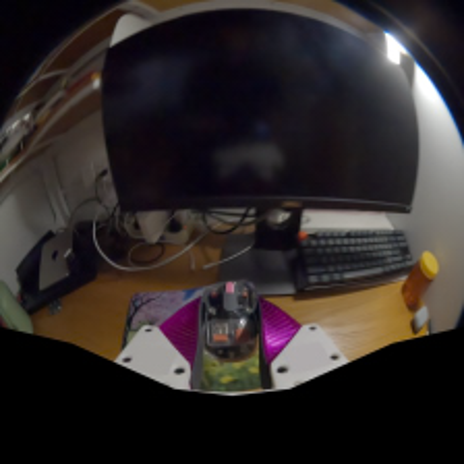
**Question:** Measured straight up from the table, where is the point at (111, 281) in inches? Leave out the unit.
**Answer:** 0

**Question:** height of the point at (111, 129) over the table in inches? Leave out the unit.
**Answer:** 13

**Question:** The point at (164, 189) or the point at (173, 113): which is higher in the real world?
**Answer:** point at (173, 113)

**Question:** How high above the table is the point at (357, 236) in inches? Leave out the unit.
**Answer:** 3

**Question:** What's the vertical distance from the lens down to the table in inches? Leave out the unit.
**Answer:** 12

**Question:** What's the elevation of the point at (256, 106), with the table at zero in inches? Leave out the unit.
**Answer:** 12

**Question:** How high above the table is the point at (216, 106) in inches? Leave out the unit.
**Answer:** 13

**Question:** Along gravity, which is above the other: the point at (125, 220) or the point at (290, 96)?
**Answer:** point at (290, 96)

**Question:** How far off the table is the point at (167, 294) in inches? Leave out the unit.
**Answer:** 0

